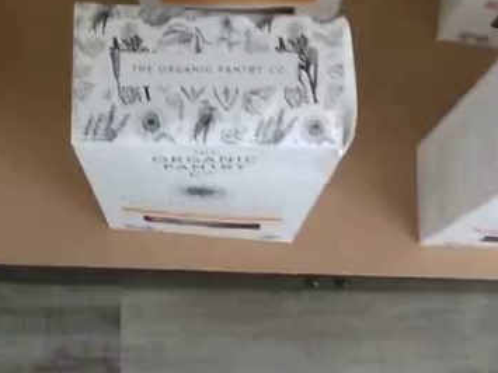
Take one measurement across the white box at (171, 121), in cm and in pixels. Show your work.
Actual size ~ 12.3 cm
Opposite edges: (72, 115), (353, 132)
Apparent size = sqrt((353 - 72)**2 + (132 - 115)**2) = 282 px
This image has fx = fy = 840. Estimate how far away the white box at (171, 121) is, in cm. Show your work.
Distance = focal length * actual size / apparent size = 840 * 12.3 / 282 = 36.6 cm
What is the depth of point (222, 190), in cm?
42.9
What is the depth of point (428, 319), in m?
0.611
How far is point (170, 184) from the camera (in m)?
0.425
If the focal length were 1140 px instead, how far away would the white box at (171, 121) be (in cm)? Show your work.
Distance = focal length * actual size / apparent size = 1140 * 12.3 / 282 = 49.7 cm
